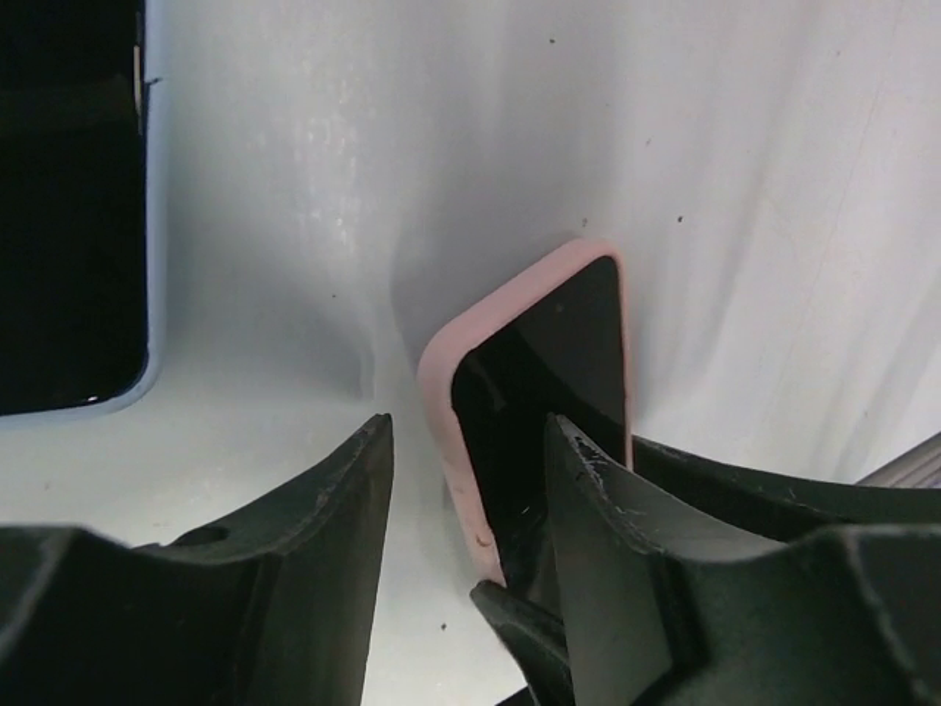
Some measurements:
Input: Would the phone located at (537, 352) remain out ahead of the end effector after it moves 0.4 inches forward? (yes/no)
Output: yes
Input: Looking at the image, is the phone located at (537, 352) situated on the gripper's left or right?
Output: right
